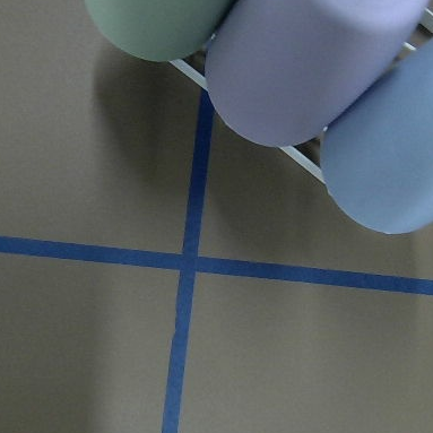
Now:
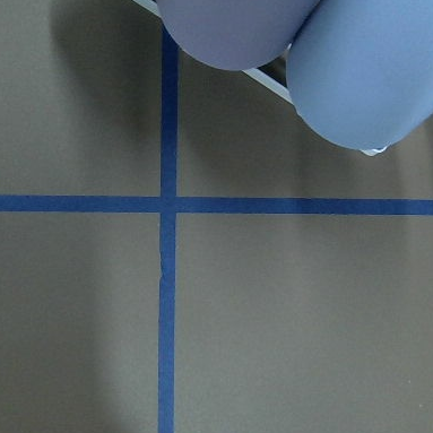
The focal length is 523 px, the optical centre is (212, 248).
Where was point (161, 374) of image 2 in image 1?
[164, 432]
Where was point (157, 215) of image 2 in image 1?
[177, 272]
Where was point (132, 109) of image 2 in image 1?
[163, 167]
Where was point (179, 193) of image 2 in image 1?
[200, 253]
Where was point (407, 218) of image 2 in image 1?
[418, 297]
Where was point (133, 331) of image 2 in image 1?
[141, 386]
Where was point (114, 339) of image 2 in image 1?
[121, 392]
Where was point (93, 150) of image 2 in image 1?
[120, 203]
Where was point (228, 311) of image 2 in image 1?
[237, 374]
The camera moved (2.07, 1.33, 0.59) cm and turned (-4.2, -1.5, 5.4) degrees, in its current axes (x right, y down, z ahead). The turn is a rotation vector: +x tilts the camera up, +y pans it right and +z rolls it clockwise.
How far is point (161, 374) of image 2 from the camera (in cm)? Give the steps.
Match in image 1: (164, 432)
Lens distortion: small
Without the rotation = (164, 432) rotated by (4.2, 1.5, -5.4) degrees = (194, 393)
Disparity in x = 194 - 161 = 33 px
Pixels from centre = 194 - 212 = -18 px
Depth = (focal length * move right - pixels from centre * move ahead) / disparity = (523 * 2.07 - (-18) * 0.59) / 33 = (1082.61 - (-10.62)) / 33 = 1093.23 / 33 = 33.1 cm
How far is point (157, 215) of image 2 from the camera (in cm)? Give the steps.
Match in image 1: (177, 272)
Lens distortion: small
Without the rotation = (177, 272) rotated by (4.2, 1.5, -5.4) degrees = (191, 236)
Disparity in x = 191 - 157 = 34 px
Pixels from centre = 191 - 212 = -21 px
Depth = (focal length * move right - pixels from centre * move ahead) / disparity = (523 * 2.07 - (-21) * 0.59) / 34 = (1082.61 - (-12.39)) / 34 = 1095 / 34 = 32.2 cm
